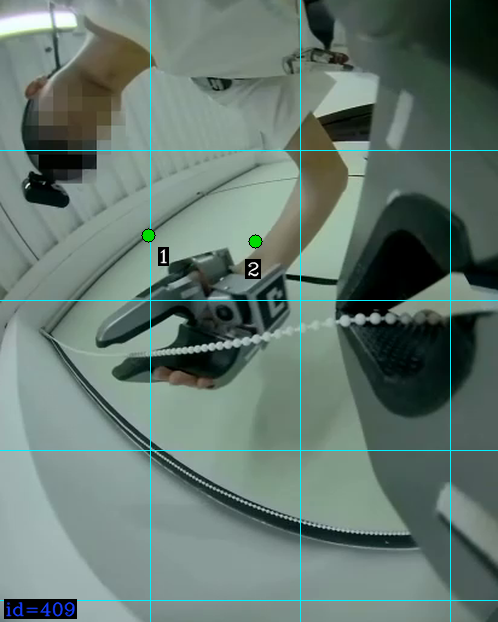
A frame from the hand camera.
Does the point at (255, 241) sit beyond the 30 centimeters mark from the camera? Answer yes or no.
yes
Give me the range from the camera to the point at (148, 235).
111.8 centimeters
